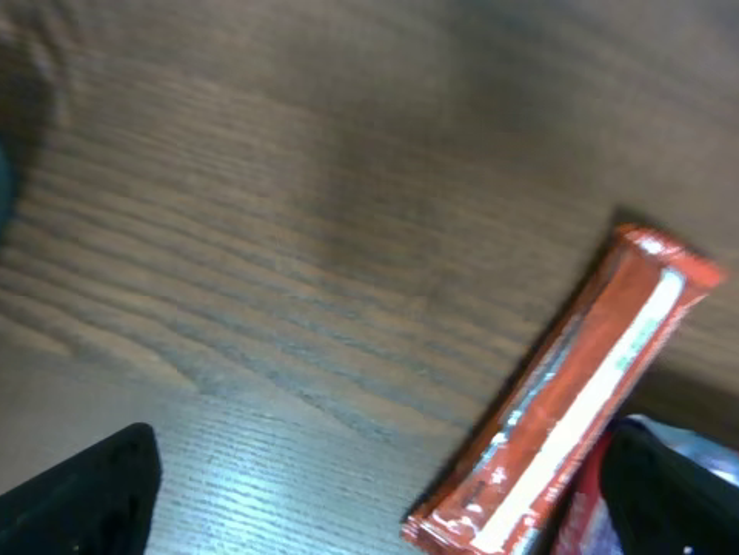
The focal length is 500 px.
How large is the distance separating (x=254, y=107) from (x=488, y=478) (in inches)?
7.84

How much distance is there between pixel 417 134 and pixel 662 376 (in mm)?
164

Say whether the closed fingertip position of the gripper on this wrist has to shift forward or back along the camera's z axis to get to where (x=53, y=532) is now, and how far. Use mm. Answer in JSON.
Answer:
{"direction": "back", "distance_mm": 25}

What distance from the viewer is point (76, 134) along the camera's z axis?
0.234 metres

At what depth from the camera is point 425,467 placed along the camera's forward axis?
0.754 feet

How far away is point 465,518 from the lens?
0.215m

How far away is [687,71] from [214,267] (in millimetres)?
248

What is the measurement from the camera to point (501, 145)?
23.8cm

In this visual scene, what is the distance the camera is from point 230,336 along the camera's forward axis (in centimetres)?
23.1

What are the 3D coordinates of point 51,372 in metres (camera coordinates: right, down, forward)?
(-0.145, 0.043, 0.228)

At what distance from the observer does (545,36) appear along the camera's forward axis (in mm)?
240

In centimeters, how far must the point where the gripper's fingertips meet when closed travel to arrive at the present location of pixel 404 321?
13.9

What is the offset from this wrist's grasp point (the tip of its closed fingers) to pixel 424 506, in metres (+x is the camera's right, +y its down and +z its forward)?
(0.024, 0.071, 0.132)

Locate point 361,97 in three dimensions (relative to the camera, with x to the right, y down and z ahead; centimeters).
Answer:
(-0.4, -8.5, 23.7)

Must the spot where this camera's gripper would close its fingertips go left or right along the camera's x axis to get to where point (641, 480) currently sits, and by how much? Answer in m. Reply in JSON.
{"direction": "right", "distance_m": 0.045}

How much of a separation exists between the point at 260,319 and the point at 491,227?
0.116 meters

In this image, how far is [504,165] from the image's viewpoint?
23.7 centimetres

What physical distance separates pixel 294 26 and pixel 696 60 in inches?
7.77

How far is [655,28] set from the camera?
0.242 meters

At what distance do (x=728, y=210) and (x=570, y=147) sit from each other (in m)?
0.084

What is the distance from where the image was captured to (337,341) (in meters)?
0.232

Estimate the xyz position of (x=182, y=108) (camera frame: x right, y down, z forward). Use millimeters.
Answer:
(-88, -79, 236)
